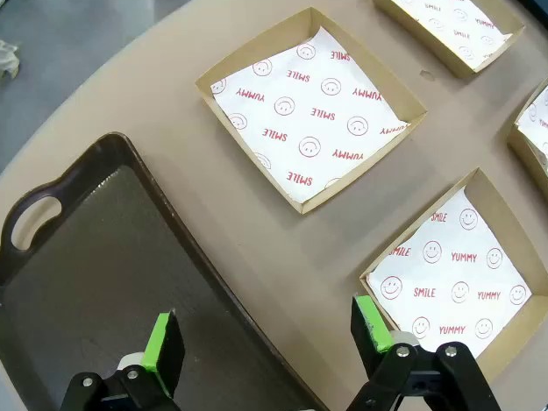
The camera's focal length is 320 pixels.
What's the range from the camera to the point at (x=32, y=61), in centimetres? 100.7
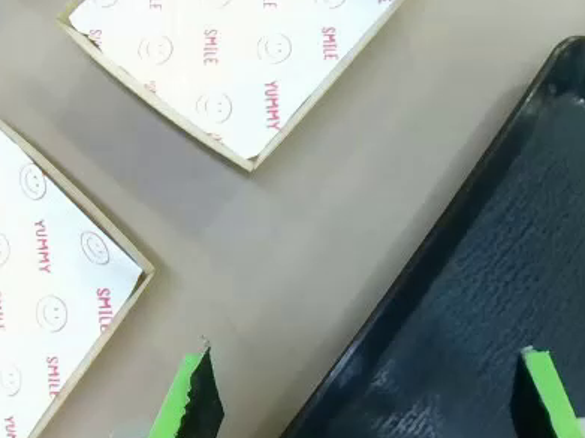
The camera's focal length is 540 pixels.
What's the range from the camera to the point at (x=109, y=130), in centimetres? 26.1
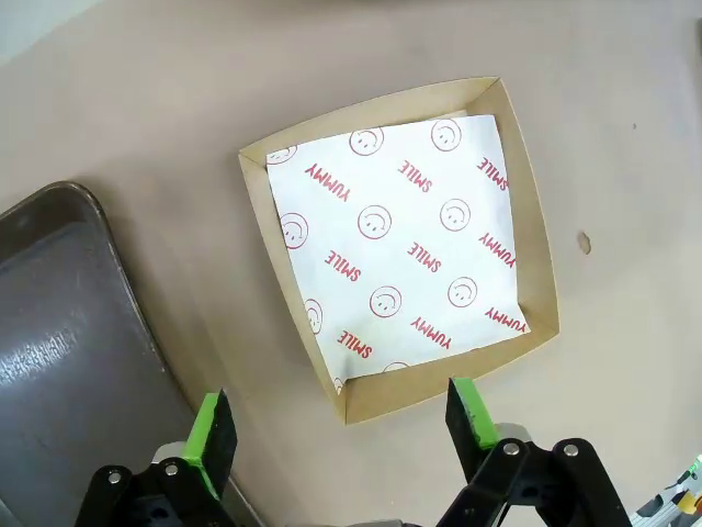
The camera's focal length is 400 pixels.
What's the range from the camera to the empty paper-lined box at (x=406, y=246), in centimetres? 20.6
